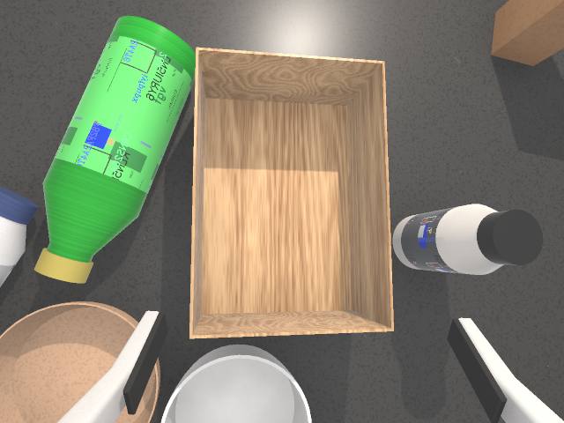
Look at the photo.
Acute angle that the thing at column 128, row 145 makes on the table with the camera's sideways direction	71 deg
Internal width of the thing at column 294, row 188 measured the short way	0.11 m
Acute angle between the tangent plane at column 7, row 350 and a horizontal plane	76 deg
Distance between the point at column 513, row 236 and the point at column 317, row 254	0.13 m
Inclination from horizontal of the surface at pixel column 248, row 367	0 deg
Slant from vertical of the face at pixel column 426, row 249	0 deg
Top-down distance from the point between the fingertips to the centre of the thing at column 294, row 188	0.06 m
